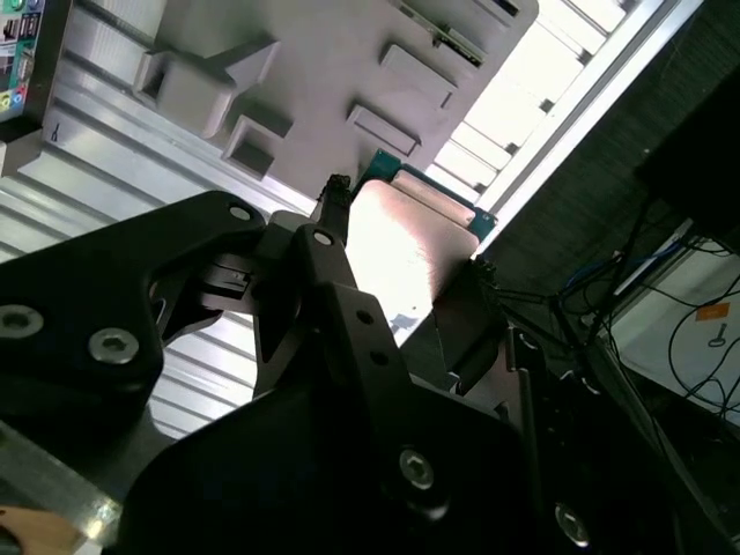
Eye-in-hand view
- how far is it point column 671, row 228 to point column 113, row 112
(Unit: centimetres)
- 141.8 cm
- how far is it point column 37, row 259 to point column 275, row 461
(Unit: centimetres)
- 4.8 cm
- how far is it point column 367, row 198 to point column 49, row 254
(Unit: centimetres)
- 8.3 cm
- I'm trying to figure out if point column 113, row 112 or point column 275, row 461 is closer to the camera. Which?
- Point column 275, row 461
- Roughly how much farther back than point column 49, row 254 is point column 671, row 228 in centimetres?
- 122.3 cm
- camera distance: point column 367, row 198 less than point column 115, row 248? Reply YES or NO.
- NO
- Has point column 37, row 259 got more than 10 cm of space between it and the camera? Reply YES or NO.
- NO
